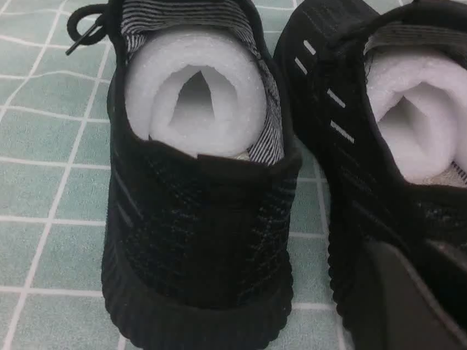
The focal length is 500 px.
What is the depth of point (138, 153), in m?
0.177
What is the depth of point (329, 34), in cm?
29.5
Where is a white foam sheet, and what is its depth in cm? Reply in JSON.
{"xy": [429, 97], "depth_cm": 24.6}
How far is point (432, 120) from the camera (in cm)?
25.1
